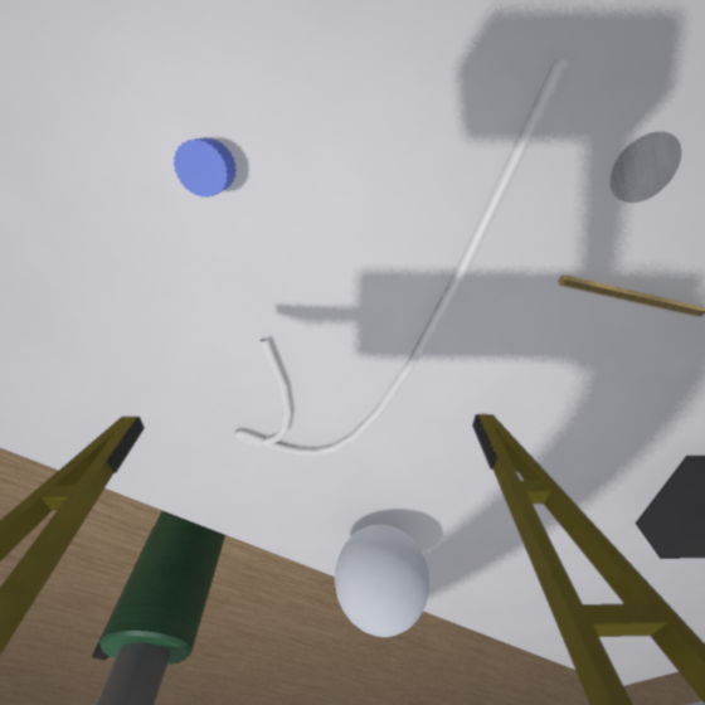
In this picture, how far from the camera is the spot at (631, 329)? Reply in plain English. 180mm.
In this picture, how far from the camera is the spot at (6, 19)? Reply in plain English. 113mm.
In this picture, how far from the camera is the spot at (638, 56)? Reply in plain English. 120mm.
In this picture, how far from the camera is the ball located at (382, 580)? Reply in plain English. 223mm.
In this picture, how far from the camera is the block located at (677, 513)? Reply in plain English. 241mm.
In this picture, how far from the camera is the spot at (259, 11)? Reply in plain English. 113mm.
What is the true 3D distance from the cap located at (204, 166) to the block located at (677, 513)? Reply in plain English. About 346mm, straight-line.
